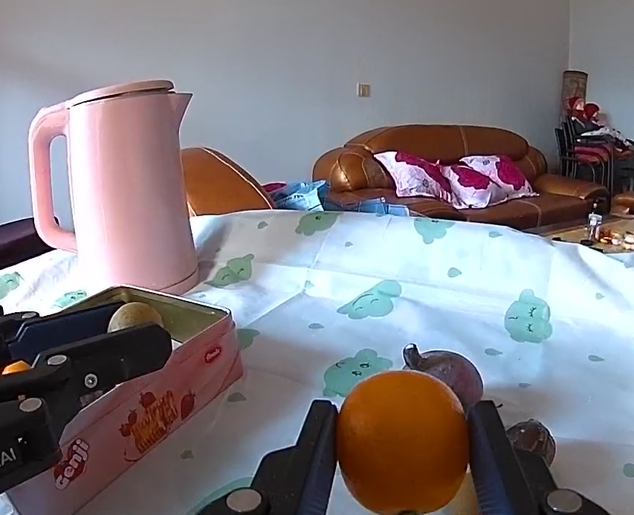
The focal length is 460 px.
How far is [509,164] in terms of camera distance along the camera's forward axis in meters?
3.044

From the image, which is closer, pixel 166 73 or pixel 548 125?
pixel 166 73

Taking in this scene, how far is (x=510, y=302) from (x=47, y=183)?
518 mm

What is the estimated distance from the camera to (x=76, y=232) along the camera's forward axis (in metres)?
0.468

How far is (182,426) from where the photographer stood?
10.63 inches

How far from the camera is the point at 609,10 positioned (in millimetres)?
3364

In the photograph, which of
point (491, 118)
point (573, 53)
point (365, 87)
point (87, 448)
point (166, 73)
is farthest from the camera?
point (573, 53)

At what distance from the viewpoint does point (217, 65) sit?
248.4cm

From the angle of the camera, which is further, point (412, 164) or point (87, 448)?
point (412, 164)

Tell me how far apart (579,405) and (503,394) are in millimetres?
54

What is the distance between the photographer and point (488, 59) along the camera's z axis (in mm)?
3432

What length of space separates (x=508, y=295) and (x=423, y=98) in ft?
10.314

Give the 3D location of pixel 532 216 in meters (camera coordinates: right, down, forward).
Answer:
(1.325, -0.273, 2.606)

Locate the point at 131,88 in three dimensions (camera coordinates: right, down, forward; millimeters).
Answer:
(-191, -169, 410)

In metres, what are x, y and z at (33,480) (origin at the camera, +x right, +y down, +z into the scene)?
(-0.148, 0.104, 0.176)

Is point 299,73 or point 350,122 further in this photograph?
point 350,122

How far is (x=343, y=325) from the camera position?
1.294 feet

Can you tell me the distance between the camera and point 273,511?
7.6 centimetres

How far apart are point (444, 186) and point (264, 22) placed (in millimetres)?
1509

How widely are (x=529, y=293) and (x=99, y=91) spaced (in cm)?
46.5

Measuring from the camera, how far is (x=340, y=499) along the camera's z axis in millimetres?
205

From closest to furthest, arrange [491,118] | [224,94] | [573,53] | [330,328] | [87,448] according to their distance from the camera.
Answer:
[87,448]
[330,328]
[224,94]
[491,118]
[573,53]

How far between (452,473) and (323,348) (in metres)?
0.261
